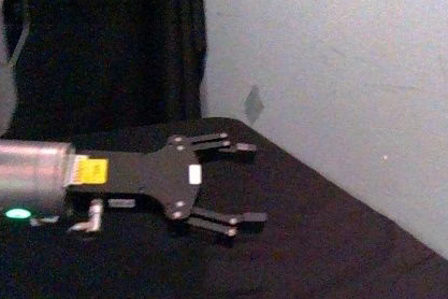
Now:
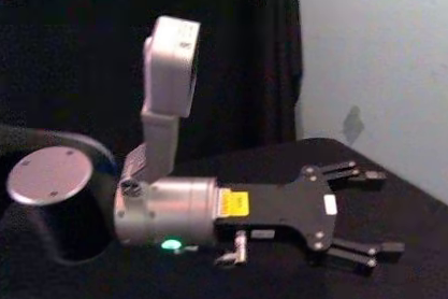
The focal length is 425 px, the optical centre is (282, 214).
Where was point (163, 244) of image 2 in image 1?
[8, 213]
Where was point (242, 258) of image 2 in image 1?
[95, 227]
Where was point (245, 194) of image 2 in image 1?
[104, 161]
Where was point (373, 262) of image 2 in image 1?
[232, 232]
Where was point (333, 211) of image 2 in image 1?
[197, 181]
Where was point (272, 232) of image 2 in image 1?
[132, 202]
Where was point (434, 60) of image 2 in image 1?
[324, 43]
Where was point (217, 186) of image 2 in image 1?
[72, 152]
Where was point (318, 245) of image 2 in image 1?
[177, 214]
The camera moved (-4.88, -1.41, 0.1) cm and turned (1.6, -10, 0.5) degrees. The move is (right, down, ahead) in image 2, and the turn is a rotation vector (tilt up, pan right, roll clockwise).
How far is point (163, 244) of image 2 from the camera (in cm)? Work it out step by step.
In image 1: (8, 213)
Lens distortion: small
With the camera's turn undone = (8, 213) rotated by (-1.6, 10, -0.5) degrees = (103, 226)
Shift in x = 103 − 163 = -60 px
Pixels from centre = 103 − 282 = -179 px
Depth = (focal length × move right − pixels from centre × move ahead) / shift = (425 × (-4.88) − (-179) × 0.1) / (-60) = (-2074 − (-17.9)) / (-60) = -2056.1 / (-60) = 34.3 cm
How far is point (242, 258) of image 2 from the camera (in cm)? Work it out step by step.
In image 1: (95, 227)
Lens distortion: small
With the camera's turn undone = (95, 227) rotated by (-1.6, 10, -0.5) degrees = (178, 239)
Shift in x = 178 − 242 = -64 px
Pixels from centre = 178 − 282 = -104 px
Depth = (focal length × move right − pixels from centre × move ahead) / shift = (425 × (-4.88) − (-104) × 0.1) / (-64) = (-2074 − (-10.4)) / (-64) = -2063.6 / (-64) = 32.2 cm
